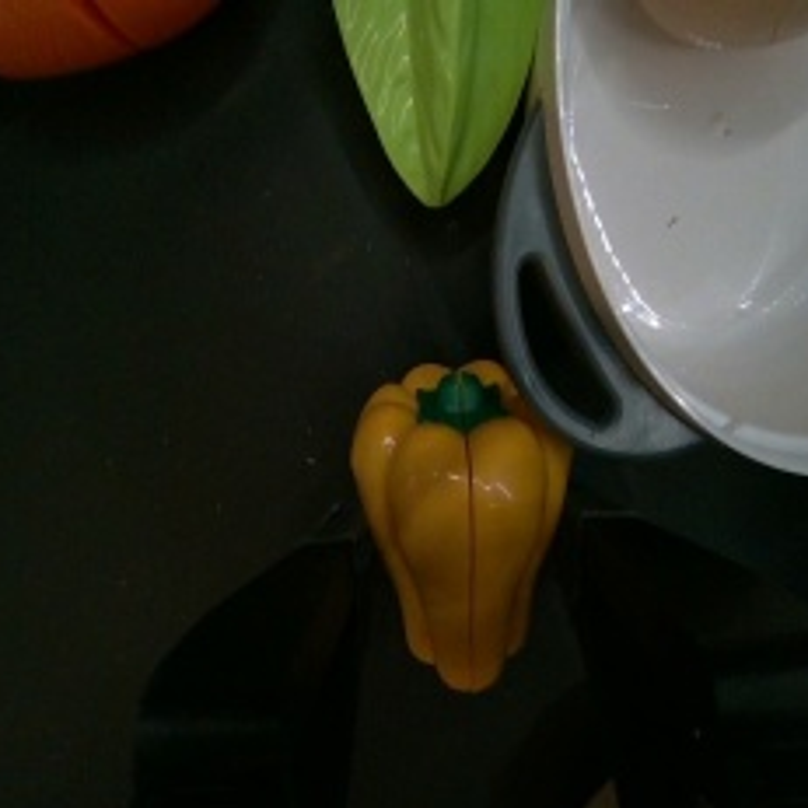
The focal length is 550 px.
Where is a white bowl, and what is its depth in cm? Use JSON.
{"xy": [771, 229], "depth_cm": 14.4}
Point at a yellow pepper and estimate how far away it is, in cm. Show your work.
Location: (459, 484)
Endpoints: (378, 551), (564, 489)
Span in pixels = sqrt((564 - 378)^2 + (551 - 489)^2) = 196 px
Physical span ≈ 4.2 cm
Distance = focal length * physical span / span in pixels = 550 * 4.2 / 196 = 11.8 cm
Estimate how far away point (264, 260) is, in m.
0.147
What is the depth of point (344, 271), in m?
0.148
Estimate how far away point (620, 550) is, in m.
0.102
